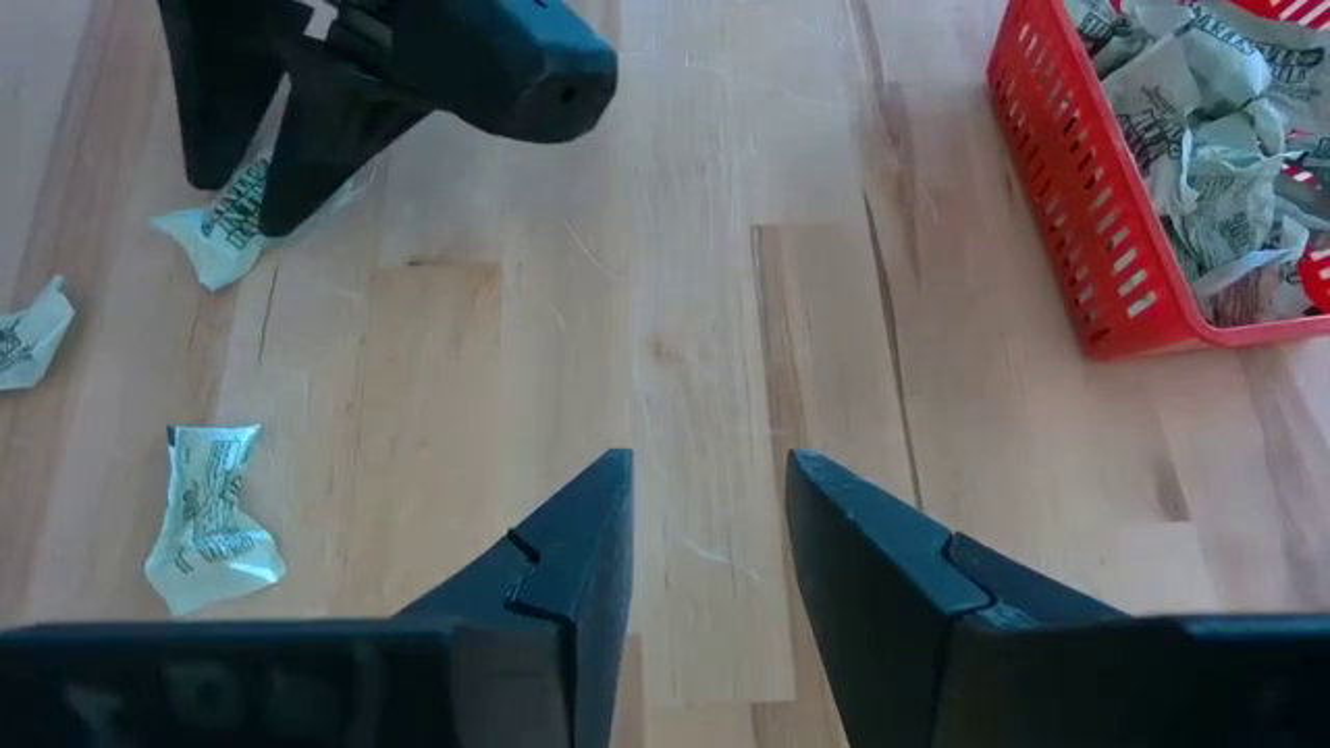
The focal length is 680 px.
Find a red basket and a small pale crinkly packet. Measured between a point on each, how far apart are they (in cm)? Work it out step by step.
Red basket: at (1133, 310), depth ≈ 19.7 cm
Small pale crinkly packet: at (215, 562), depth ≈ 19.0 cm
Gap across the image ≈ 27.4 cm
Depth gap = 19.7 - 19.0 = 0.7 cm
Total distance = sqrt(gap across the image^2 + depth gap^2) = sqrt(27.4^2 + 0.7^2) = 27.4 cm
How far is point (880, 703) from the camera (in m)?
0.073
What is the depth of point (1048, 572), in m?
0.205
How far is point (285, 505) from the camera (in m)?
0.204
